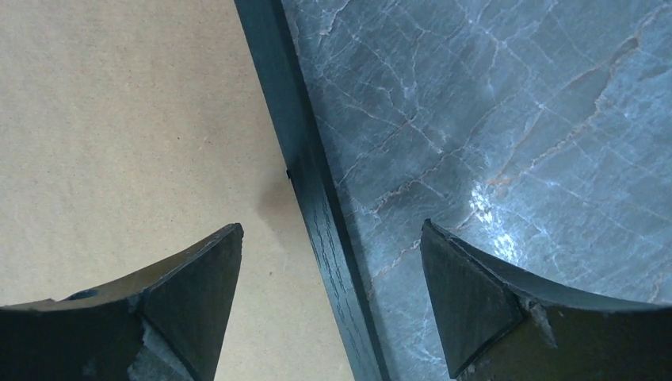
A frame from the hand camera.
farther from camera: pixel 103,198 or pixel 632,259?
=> pixel 103,198
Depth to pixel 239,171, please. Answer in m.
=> 0.170 m
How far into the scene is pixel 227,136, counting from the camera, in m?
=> 0.165 m
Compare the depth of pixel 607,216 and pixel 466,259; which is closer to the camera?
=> pixel 466,259
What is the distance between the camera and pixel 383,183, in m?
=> 0.160 m
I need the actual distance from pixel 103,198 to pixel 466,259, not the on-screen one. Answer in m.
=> 0.189 m
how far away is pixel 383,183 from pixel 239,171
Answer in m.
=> 0.071 m
